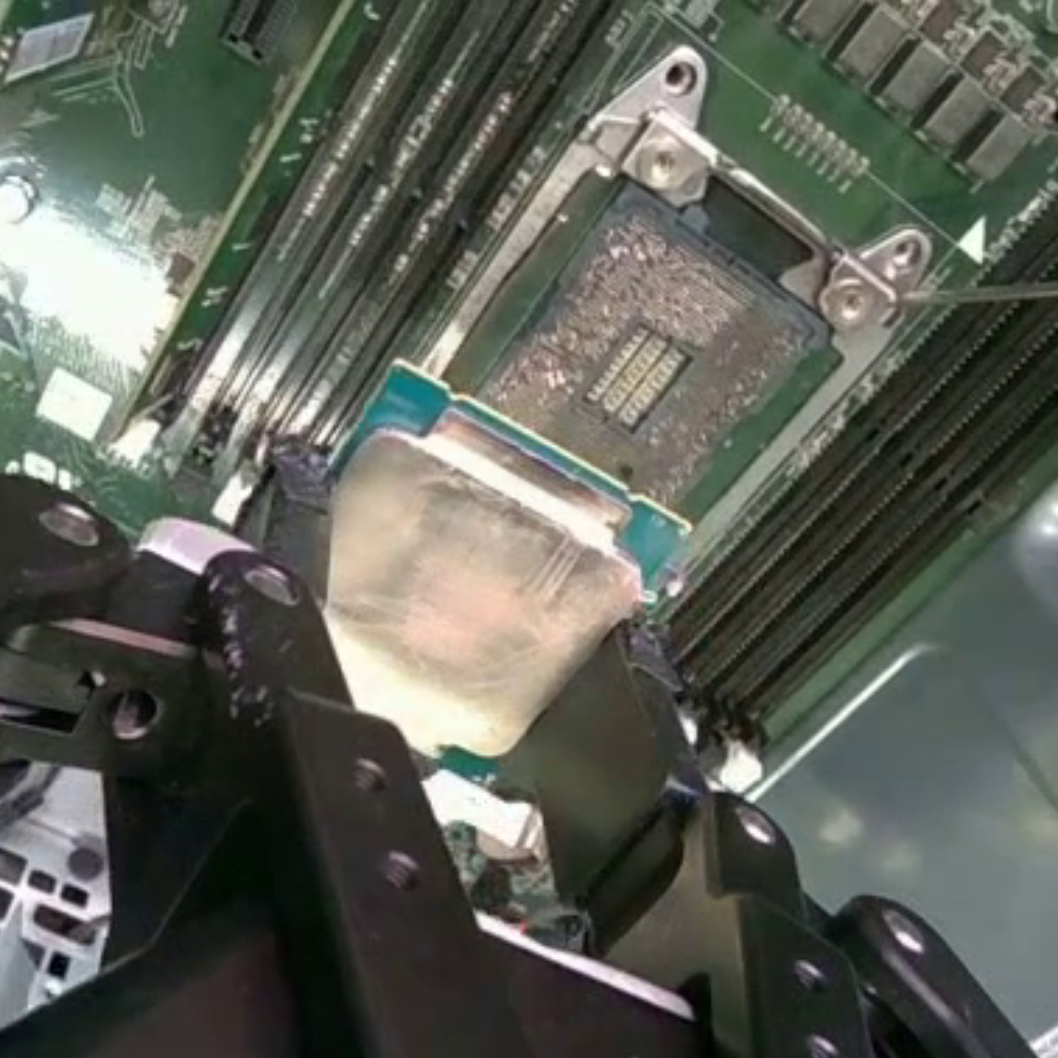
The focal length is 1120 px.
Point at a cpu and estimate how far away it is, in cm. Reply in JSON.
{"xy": [471, 586], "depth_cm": 14.6}
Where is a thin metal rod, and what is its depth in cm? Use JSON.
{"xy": [1048, 289], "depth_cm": 21.2}
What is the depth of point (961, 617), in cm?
24.6
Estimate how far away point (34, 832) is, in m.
0.321
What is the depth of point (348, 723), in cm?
9.2
